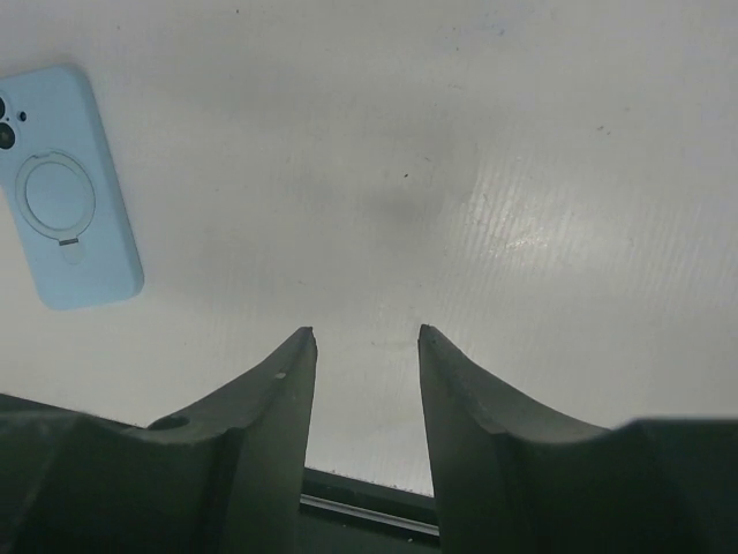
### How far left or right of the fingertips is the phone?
left: 19.9 centimeters

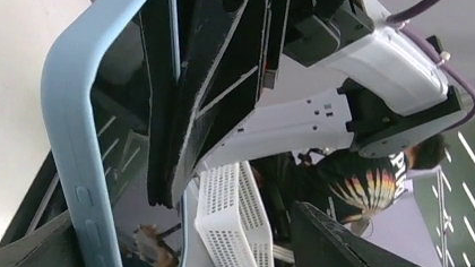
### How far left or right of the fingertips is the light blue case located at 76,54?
left: 2.4 centimeters

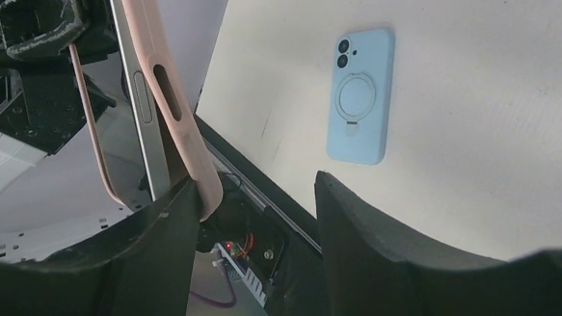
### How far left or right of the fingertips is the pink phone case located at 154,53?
left: 3.3 centimeters

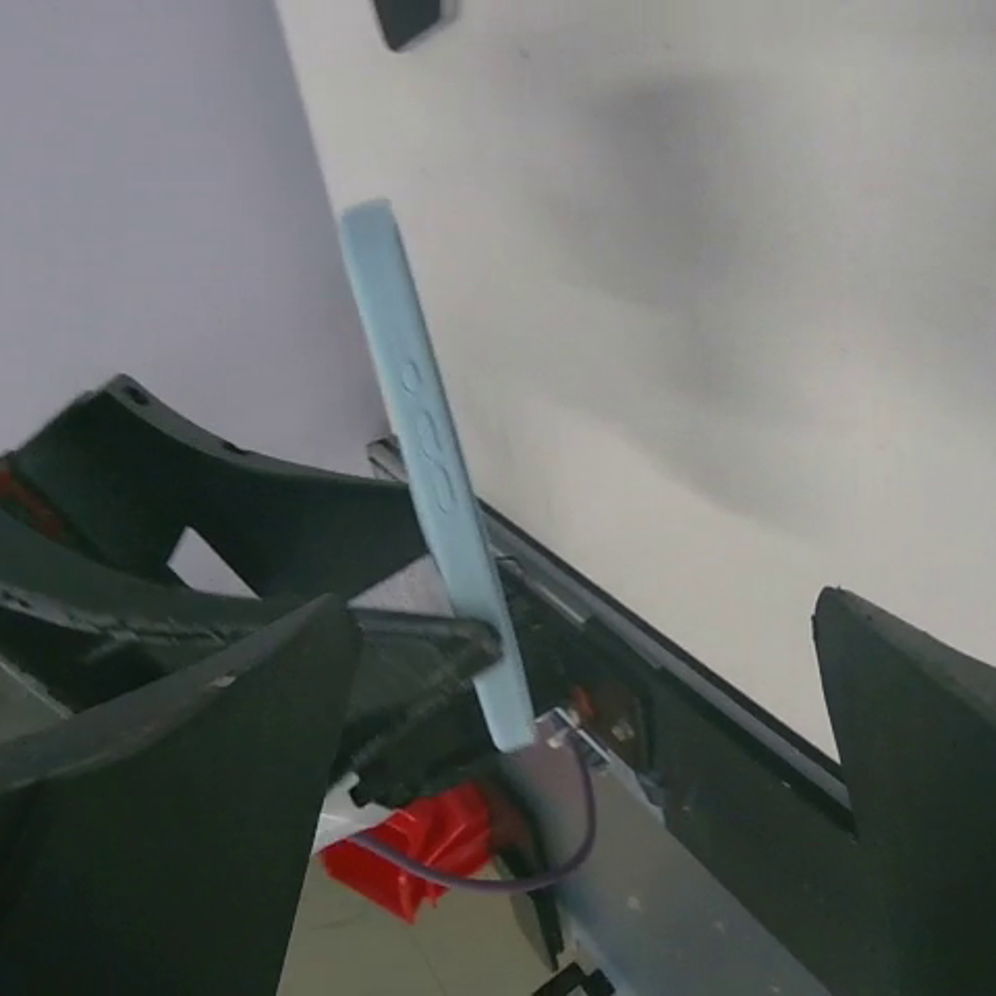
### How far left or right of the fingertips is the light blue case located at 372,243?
left: 4.6 centimeters

